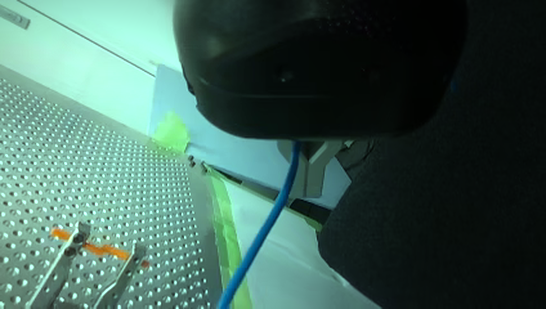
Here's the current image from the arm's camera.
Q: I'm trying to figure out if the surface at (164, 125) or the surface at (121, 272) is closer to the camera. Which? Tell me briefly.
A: I'd say the surface at (121, 272).
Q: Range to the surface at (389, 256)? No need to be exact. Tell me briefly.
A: Approximately 31 inches.
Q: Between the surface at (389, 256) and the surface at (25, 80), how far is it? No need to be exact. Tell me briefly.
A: They're about 29 inches apart.
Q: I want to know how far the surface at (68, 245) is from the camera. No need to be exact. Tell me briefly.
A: About 6 inches.
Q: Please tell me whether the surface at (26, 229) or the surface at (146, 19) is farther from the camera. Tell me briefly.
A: The farther one is the surface at (146, 19).
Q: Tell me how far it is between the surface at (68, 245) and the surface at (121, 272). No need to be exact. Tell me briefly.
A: They're about 1 inch apart.
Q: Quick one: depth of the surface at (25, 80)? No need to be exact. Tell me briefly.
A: It's roughly 26 inches from the lens.
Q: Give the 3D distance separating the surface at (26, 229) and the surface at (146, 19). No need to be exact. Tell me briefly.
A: About 37 inches.
